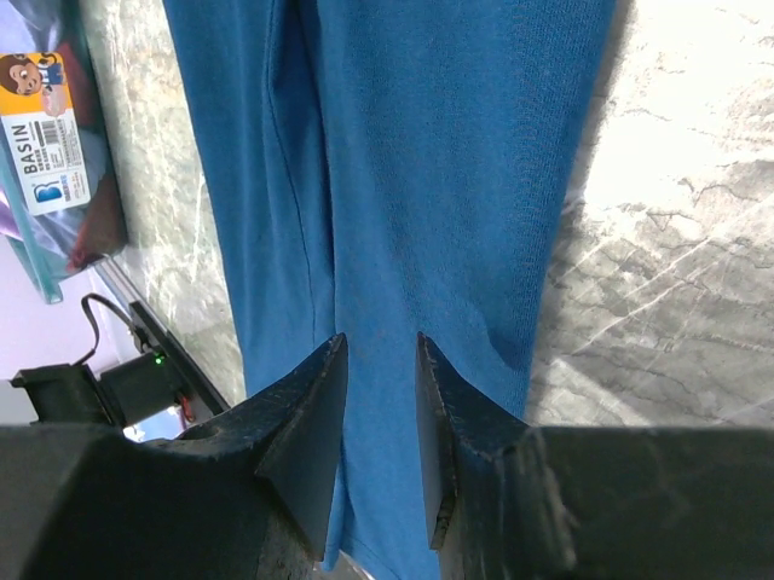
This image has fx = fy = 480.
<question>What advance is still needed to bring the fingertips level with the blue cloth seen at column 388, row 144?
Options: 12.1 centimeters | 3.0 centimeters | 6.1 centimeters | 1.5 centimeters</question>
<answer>6.1 centimeters</answer>
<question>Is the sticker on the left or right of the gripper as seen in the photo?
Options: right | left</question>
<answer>left</answer>
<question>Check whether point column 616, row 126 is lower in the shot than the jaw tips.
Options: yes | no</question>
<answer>no</answer>
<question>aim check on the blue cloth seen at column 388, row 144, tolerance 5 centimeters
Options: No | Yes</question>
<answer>Yes</answer>
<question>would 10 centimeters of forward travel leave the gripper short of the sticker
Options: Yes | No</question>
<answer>Yes</answer>
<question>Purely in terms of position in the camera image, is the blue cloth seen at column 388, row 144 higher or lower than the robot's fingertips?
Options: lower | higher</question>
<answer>higher</answer>
